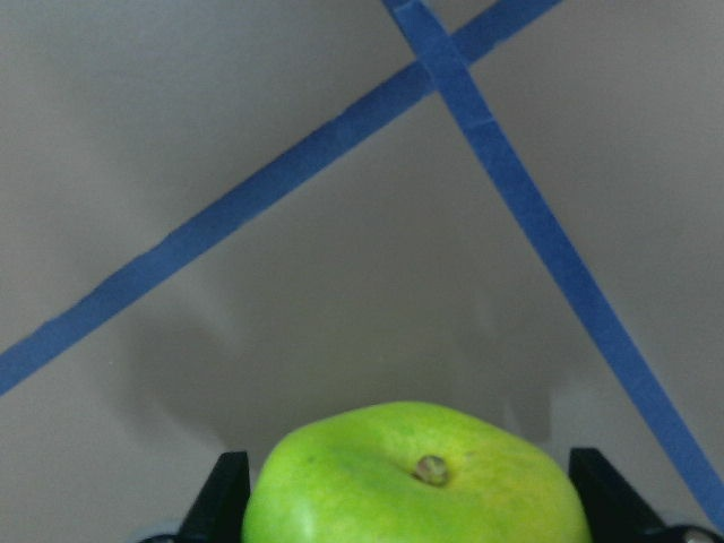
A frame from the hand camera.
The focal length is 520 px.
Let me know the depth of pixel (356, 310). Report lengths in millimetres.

154 millimetres

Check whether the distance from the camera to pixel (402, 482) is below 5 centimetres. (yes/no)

No

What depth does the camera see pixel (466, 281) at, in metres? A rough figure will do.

0.15 metres

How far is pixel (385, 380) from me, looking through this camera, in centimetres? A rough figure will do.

16 centimetres

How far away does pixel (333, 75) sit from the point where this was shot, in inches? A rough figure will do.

6 inches

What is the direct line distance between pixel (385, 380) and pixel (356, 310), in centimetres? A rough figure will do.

2 centimetres

